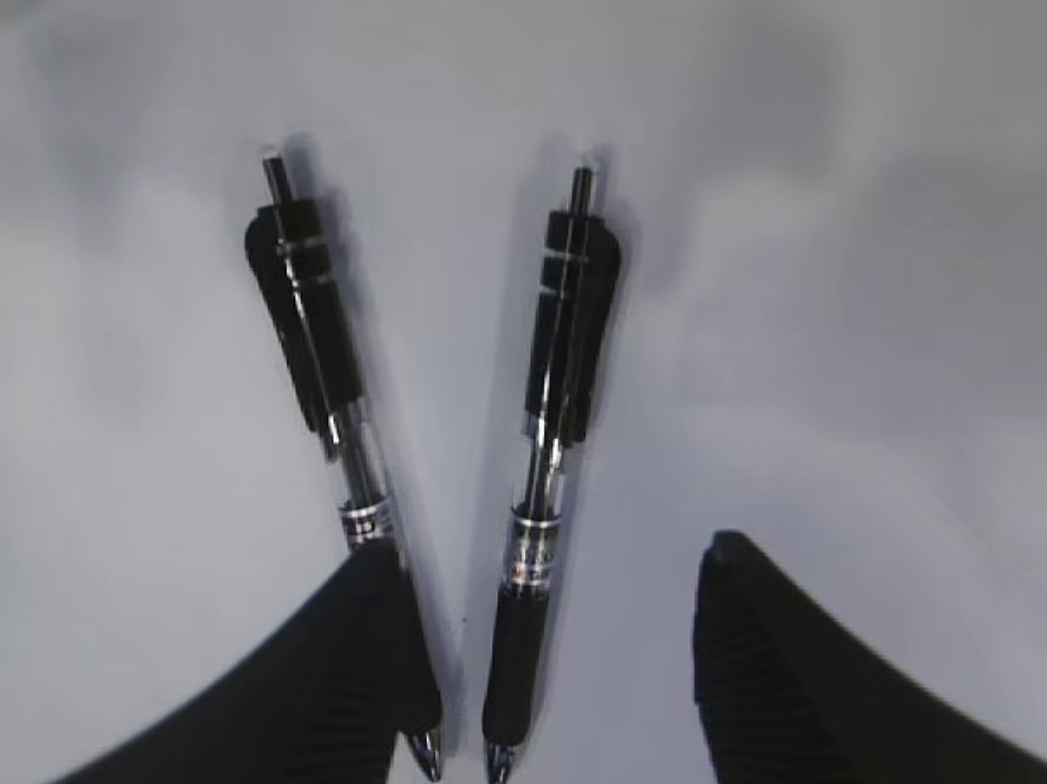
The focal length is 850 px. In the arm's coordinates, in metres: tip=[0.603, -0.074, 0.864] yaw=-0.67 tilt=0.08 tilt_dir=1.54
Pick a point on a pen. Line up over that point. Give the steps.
Pen: at (581, 263)
Going straight down, the gripper lands at: (552, 398)
Offset right in the image ≈ 0.006 m
Offset up in the image ≈ 0.028 m
Image right, in the arm's axes = (cos(yaw), sin(yaw)) = (cos(-0.67), sin(-0.67)) = (0.784, -0.621)
Image up, in the arm's axes = (-sin(yaw), cos(yaw)) = (0.621, 0.784)
Move = offset right · image right + offset up · image up = 0.006 · (0.784, -0.621) + 0.028 · (0.621, 0.784) = (0.022, 0.018) m
Target = tip + move = (0.603, -0.074) + (0.022, 0.018) = (0.625, -0.056) m
Distance to move = √(0.022² + 0.018²) = 0.028 m
Lined up before the move (within 0.02 m)? 0.028 ≥ 0.02, so no
